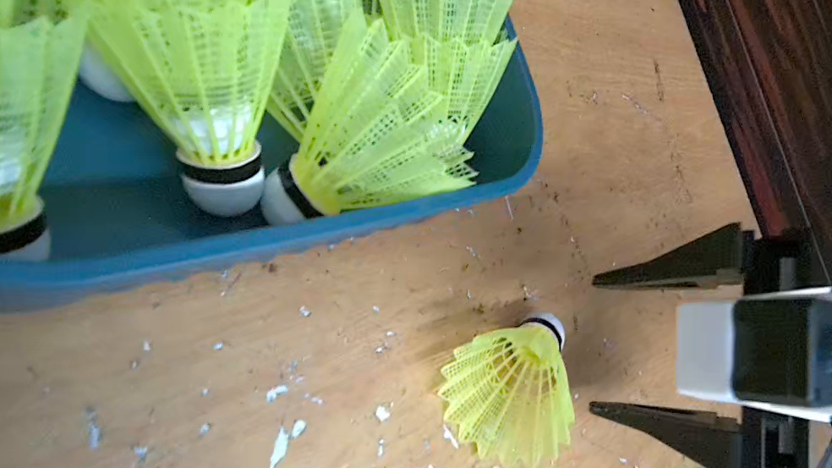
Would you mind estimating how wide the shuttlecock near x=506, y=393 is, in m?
0.061 m

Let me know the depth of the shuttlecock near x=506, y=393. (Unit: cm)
29.6 cm

